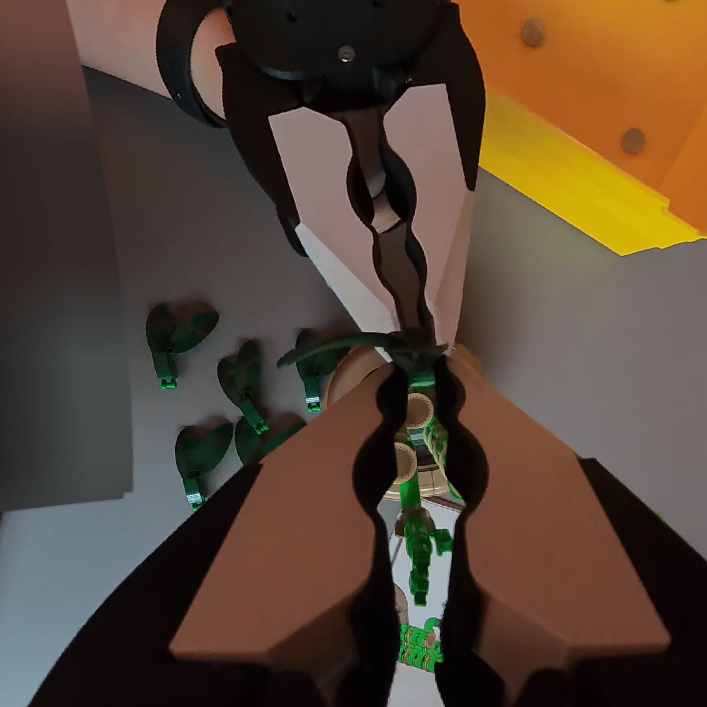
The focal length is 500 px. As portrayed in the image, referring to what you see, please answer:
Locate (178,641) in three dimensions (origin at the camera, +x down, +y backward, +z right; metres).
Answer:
(0.038, -0.065, -0.022)

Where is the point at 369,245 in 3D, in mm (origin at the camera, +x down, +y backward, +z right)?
(-34, -173, 7)

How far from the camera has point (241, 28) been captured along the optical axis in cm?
19.5

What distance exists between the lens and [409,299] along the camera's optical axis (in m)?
0.341

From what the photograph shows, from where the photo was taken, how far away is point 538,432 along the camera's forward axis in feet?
0.320

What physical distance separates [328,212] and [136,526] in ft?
0.876

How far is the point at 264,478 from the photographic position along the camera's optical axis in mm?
93

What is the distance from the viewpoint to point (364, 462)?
0.096m

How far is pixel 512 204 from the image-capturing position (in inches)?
13.45

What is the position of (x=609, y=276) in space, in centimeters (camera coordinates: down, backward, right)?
(-5.1, -33.5, 18.1)

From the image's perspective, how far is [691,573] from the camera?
6.3 cm

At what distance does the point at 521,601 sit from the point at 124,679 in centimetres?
5.1

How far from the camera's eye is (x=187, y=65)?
28.0 cm

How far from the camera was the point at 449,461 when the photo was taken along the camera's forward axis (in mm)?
102
